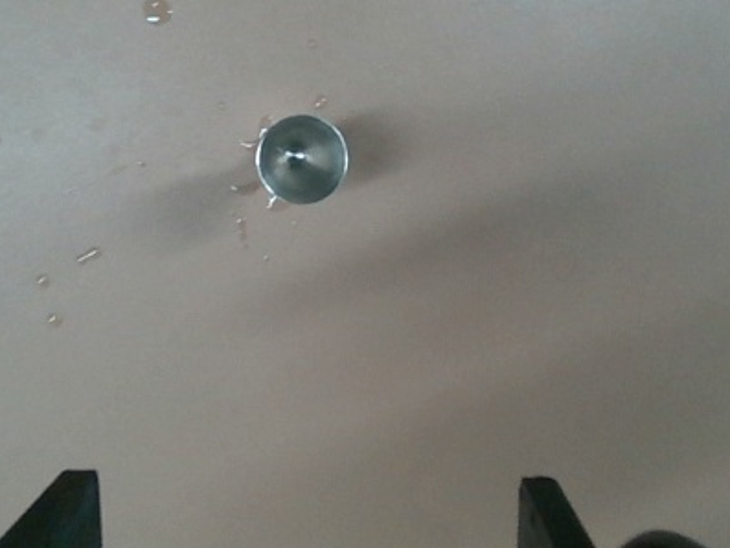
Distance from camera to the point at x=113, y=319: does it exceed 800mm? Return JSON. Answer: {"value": false}
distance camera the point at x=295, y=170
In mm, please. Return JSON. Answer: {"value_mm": 377}
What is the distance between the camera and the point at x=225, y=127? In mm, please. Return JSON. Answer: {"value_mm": 472}
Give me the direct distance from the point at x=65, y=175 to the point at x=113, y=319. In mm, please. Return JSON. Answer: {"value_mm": 101}
